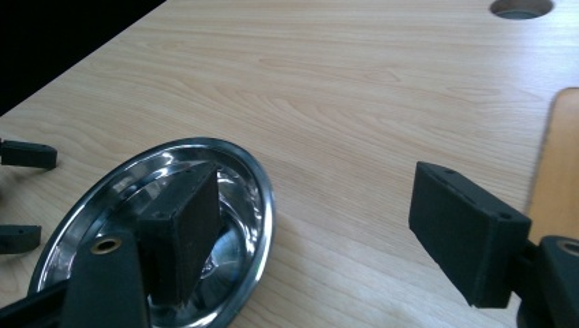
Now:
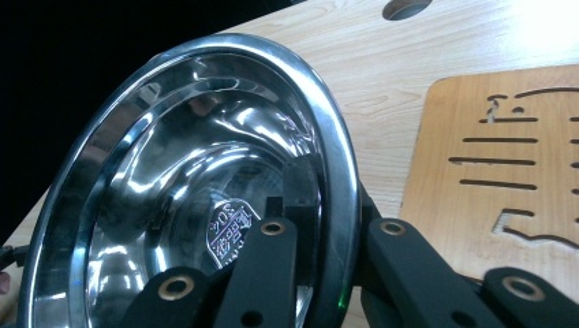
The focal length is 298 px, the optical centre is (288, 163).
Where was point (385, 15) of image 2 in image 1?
[492, 11]
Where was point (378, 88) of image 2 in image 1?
[489, 80]
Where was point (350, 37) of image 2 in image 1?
[450, 22]
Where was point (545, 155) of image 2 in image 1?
out of view
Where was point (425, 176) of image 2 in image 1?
[557, 181]
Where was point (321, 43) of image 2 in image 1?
[413, 20]
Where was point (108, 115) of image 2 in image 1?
moved
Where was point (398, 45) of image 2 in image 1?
[511, 43]
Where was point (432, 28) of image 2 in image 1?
[554, 35]
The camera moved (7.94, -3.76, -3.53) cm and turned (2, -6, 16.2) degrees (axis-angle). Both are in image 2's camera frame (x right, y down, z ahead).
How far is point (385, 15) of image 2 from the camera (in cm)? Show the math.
Same point in image 1: (492, 11)
Lens distortion: small
Without the rotation = (492, 11) rotated by (-2, 6, -16.2) degrees = (482, -44)
Disparity in x = 482 - 385 = 97 px
Pixels from centre = 482 - 288 = 194 px
Depth = (focal length * move right - pixels from centre * move ahead) / disparity = (298 * 7.94 - 194 * (-3.53)) / 97 = (2366.12 - (-684.82)) / 97 = 3050.94 / 97 = 31.5 cm
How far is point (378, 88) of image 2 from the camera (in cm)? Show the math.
Same point in image 1: (489, 80)
Lens distortion: small
Without the rotation = (489, 80) rotated by (-2, 6, -16.2) degrees = (502, 25)
Disparity in x = 502 - 378 = 124 px
Pixels from centre = 502 - 288 = 214 px
Depth = (focal length * move right - pixels from centre * move ahead) / disparity = (298 * 7.94 - 214 * (-3.53)) / 124 = (2366.12 - (-755.42)) / 124 = 3121.54 / 124 = 25.2 cm
